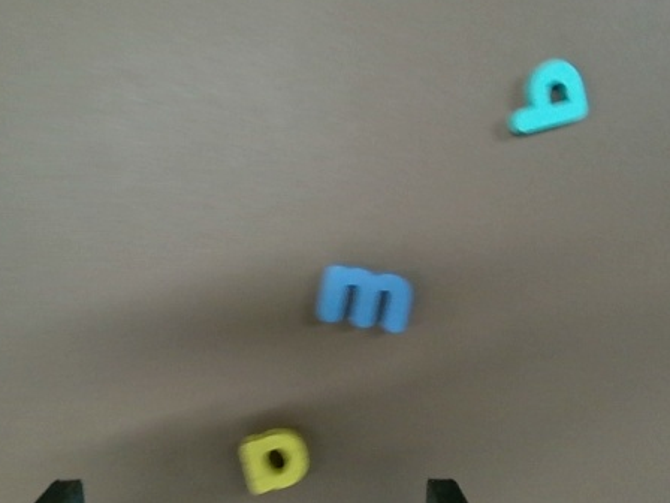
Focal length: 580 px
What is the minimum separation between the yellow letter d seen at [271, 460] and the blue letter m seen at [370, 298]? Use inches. 1.9
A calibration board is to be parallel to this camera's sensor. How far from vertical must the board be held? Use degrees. 80
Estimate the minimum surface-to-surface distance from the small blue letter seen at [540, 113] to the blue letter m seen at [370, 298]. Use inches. 3.0
